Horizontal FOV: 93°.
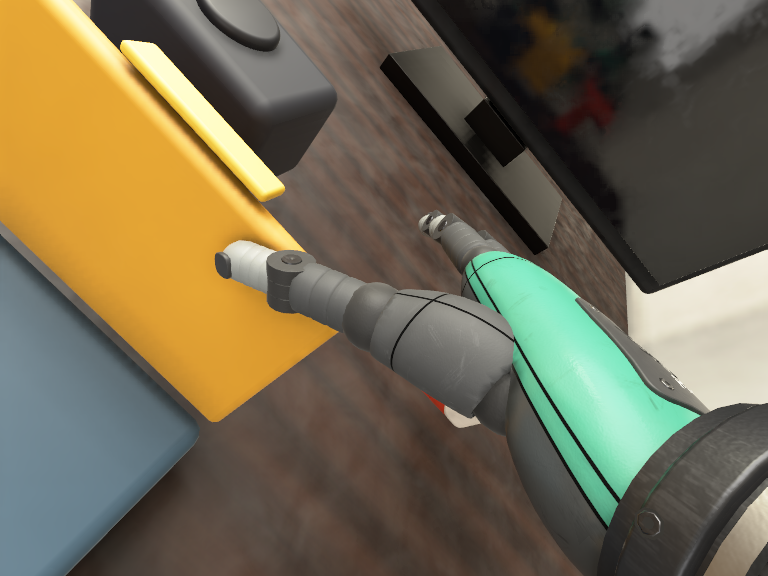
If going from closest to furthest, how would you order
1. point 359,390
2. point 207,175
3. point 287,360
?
point 207,175, point 287,360, point 359,390

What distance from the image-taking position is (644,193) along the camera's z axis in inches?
24.12

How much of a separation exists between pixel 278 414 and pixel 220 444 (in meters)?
0.04

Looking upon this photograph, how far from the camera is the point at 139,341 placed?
0.20m

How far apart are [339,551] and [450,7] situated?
740mm

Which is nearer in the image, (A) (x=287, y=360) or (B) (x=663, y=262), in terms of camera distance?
(A) (x=287, y=360)

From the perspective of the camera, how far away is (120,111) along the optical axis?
0.432 feet

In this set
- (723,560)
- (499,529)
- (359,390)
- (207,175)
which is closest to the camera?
(723,560)

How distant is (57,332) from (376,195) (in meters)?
0.36

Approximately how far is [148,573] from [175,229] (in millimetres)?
190

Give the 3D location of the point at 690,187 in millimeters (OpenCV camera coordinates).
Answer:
(484, -159, 581)

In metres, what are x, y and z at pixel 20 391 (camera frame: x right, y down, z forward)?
(-0.168, 0.048, 0.170)

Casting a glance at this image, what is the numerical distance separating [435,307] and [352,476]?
0.793ft

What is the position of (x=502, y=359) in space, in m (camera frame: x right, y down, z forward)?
(0.030, 0.018, 0.092)

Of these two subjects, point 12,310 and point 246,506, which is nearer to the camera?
point 12,310

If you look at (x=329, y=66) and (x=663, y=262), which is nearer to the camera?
(x=329, y=66)

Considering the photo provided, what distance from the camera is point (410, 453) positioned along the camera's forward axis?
334 mm

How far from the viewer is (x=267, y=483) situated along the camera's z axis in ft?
0.83

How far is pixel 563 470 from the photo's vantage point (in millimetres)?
70

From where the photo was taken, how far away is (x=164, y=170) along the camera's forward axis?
13.7 centimetres

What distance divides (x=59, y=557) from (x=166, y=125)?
18.3cm

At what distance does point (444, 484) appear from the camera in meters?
0.34

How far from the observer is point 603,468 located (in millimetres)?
65
